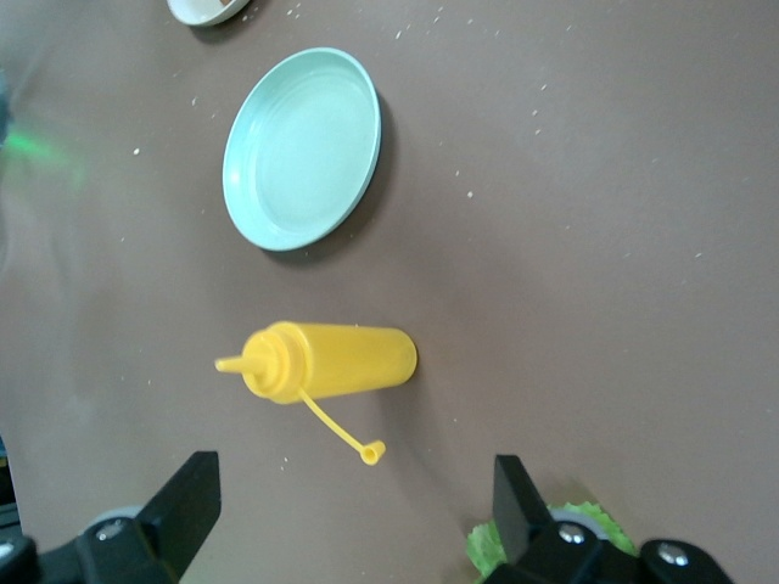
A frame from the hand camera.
> Is the yellow squeeze bottle sitting within 20 millimetres of the gripper's centerline? Yes or no?
No.
> If the robot's other arm moved the mint-green plate located at (x=301, y=152) into line with this gripper, toward which side of the image would it move it?
Right.
> If the gripper travels 500 millimetres the way it's pointing, do its fingertips pass the point level with the mint-green plate located at (x=301, y=152)? Yes or no?
Yes.
> In the image, to move the yellow squeeze bottle to the mint-green plate located at (x=301, y=152), is the direction down or up?
Up.
> In comparison to the mint-green plate located at (x=301, y=152), how is the yellow squeeze bottle placed relative to the camera: farther or closer?
Closer.
